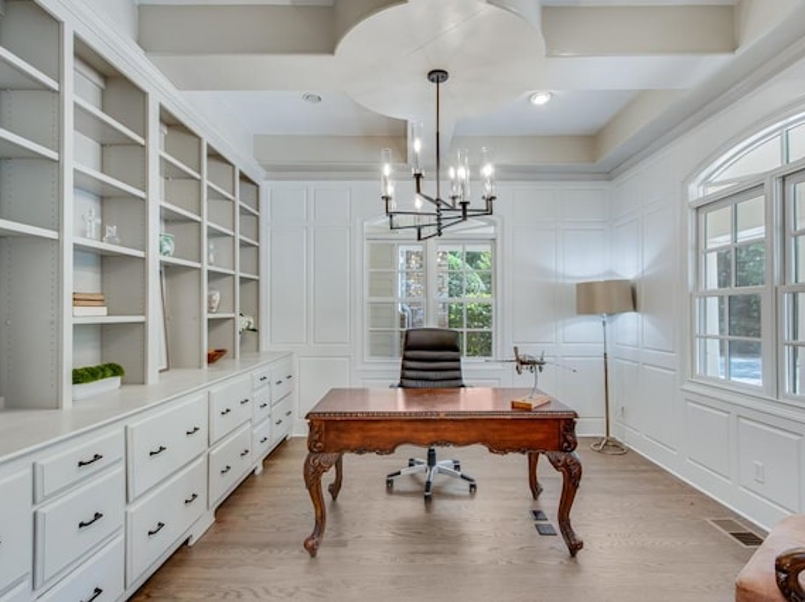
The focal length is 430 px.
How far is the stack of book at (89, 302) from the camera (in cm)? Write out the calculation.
Edge pixels: (72, 307), (107, 307)
Physical size ≈ 17.0 cm
Size in the image = 107 - 72 = 35 px
Depth = focal length × physical size / size in the image = 430 × 17.0 / 35 = 208.9 cm
